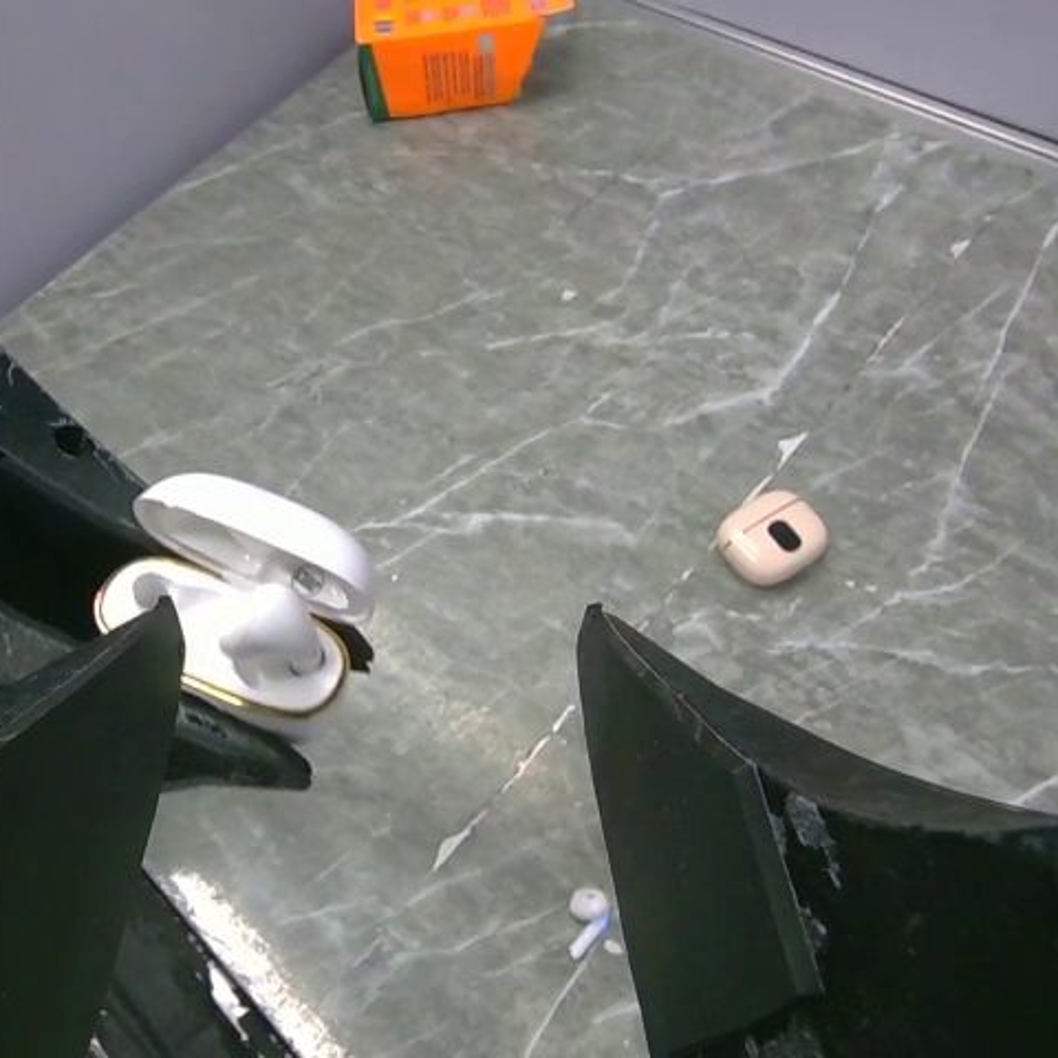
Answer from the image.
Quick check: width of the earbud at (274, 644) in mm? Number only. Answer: 17
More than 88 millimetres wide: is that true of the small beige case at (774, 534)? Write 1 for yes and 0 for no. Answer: 0
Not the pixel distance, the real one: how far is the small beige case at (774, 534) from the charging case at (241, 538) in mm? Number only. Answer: 366
